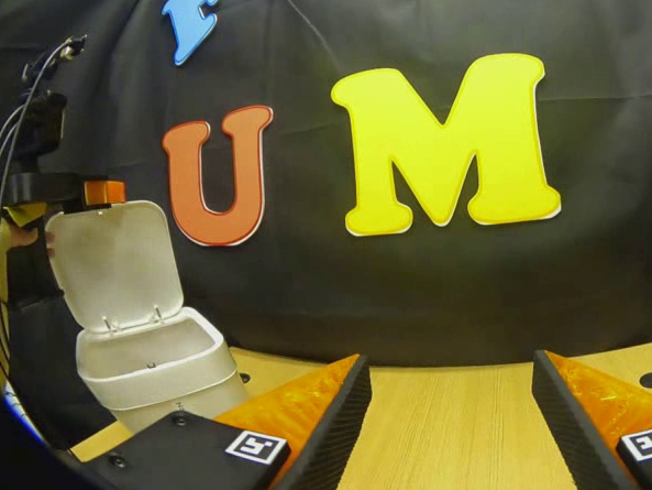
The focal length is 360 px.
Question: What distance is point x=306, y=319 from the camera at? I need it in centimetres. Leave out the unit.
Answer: 71.1

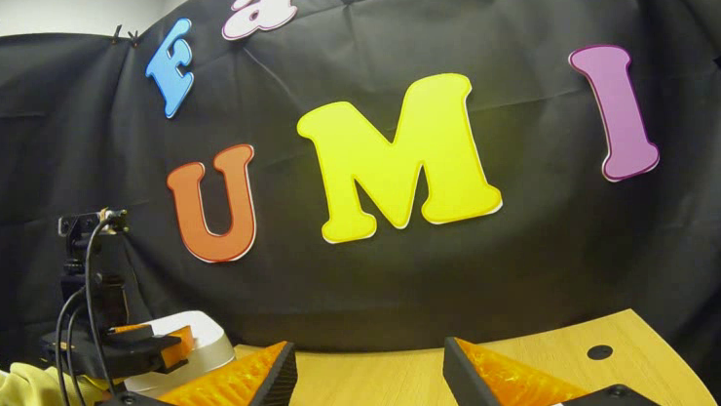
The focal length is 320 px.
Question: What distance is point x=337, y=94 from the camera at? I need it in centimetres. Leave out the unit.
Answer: 61.0

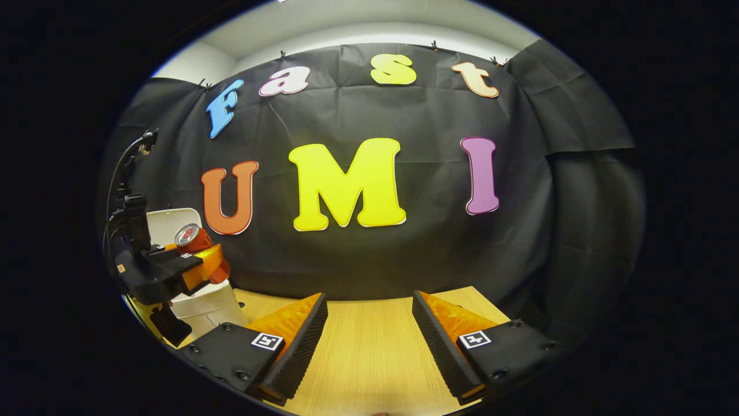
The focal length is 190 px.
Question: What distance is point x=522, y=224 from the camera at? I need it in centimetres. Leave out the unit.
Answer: 57.0

